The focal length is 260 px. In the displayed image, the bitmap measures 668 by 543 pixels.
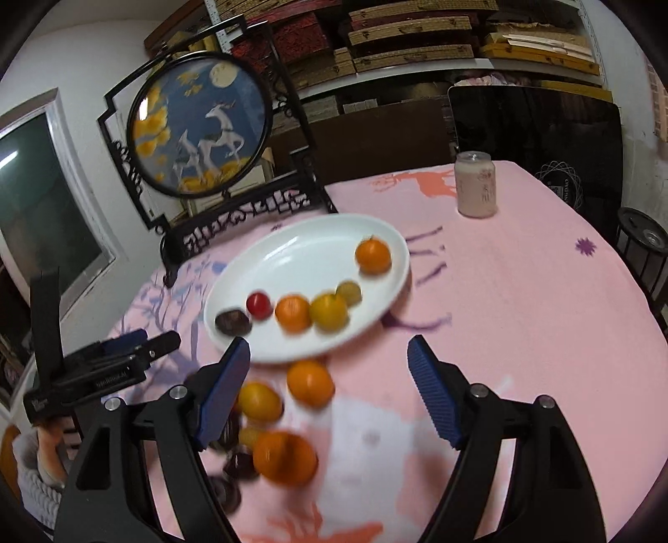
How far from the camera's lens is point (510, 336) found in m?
0.180

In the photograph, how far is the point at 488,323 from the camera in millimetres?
200

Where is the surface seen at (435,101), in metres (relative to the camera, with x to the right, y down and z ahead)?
(0.438, -0.715, 0.831)

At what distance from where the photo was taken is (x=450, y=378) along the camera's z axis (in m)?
0.081

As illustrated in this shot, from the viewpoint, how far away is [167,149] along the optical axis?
389 mm

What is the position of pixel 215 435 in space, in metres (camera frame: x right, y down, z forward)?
(-0.039, 0.055, 0.068)

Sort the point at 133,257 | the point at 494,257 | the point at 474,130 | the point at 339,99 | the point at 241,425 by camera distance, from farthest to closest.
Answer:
the point at 133,257 > the point at 339,99 > the point at 474,130 > the point at 494,257 > the point at 241,425

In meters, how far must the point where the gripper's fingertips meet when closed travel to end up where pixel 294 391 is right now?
0.086

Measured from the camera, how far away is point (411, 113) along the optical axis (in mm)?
897

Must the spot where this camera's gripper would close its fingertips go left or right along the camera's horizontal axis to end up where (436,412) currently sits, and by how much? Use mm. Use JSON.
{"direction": "right", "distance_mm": 38}

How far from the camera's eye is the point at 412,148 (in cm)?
98.8

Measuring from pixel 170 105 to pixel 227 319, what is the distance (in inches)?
16.85

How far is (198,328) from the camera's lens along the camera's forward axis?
317 mm

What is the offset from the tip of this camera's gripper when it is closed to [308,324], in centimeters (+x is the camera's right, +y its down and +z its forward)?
(-2.3, 1.5, 12.4)

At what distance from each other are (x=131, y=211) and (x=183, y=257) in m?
0.960

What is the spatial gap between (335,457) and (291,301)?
15.1 cm

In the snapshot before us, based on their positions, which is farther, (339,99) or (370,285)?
(339,99)

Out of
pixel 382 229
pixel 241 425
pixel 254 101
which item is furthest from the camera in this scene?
pixel 254 101

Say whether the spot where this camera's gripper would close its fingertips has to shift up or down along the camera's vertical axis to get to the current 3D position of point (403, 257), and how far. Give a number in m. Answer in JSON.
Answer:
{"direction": "up", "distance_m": 0.053}

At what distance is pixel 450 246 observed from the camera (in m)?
0.303

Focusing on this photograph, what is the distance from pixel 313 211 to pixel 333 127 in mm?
739

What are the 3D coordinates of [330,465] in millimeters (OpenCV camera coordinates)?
(0, 141, 149)

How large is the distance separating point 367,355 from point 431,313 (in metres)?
0.074

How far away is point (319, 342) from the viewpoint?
24.0 centimetres

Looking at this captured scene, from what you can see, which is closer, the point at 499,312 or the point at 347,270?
the point at 499,312

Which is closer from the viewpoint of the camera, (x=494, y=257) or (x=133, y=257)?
(x=494, y=257)

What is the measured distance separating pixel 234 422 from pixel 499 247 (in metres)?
0.344
